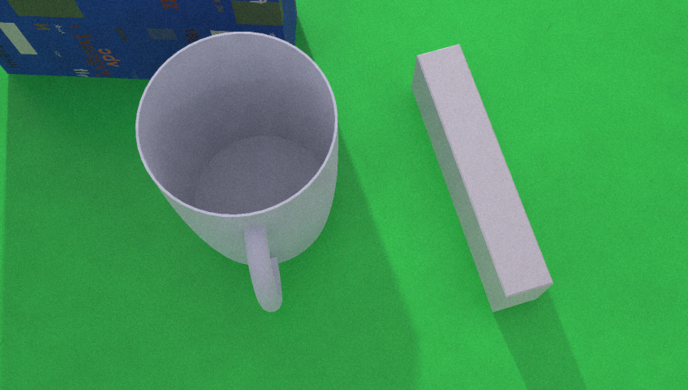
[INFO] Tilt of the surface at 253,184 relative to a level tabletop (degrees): 0
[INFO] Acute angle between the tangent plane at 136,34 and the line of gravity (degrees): 0
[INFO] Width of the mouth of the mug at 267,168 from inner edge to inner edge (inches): 3.4
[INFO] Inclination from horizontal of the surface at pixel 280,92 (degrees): 88
